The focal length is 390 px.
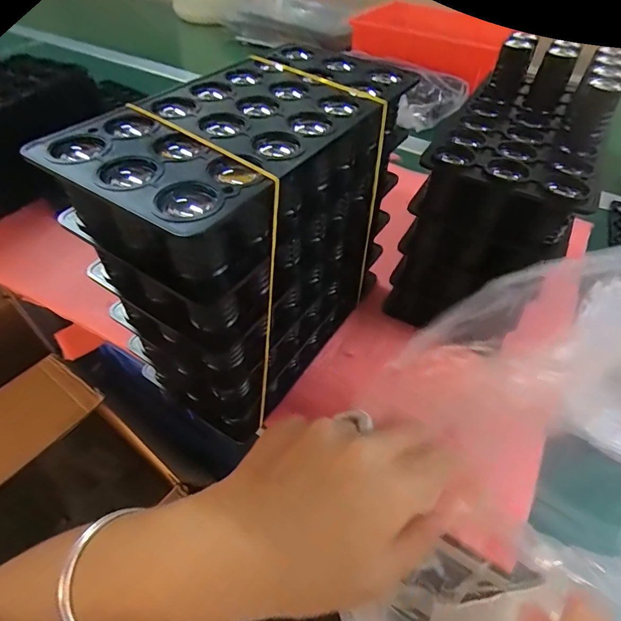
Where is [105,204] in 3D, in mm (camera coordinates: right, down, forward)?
(-82, -42, 157)

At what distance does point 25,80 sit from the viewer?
1.324 ft

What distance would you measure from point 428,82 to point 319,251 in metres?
0.476

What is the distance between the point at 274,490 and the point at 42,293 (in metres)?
0.578

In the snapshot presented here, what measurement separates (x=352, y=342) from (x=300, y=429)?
137 millimetres

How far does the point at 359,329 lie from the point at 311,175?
16.1 cm

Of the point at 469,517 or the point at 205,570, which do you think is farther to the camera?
the point at 469,517

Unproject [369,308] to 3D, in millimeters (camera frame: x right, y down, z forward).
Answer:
(51, -2, 339)

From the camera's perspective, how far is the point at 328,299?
294mm

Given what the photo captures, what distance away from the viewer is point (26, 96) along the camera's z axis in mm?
402

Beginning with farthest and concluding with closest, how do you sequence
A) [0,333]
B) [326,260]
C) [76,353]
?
[0,333] → [76,353] → [326,260]

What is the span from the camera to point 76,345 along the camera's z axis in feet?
1.653

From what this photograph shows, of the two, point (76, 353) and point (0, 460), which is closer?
point (76, 353)

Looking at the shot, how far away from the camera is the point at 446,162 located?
0.796 ft

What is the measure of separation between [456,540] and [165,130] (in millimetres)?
249

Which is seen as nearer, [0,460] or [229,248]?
[229,248]

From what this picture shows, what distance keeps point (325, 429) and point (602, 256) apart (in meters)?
0.140

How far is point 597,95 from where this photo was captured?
24.8 cm

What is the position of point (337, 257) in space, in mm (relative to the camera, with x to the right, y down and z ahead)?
(19, -37, 272)

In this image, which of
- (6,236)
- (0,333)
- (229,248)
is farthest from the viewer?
(0,333)

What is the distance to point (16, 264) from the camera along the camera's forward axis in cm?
47.9

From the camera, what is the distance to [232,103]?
201mm

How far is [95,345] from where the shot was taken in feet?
1.704
